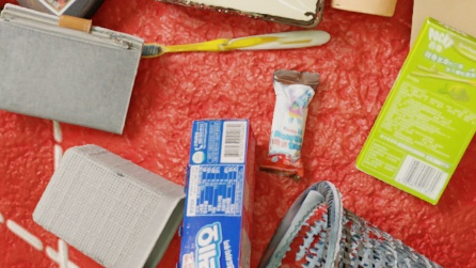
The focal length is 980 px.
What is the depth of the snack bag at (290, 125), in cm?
92.6
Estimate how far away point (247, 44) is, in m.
0.920
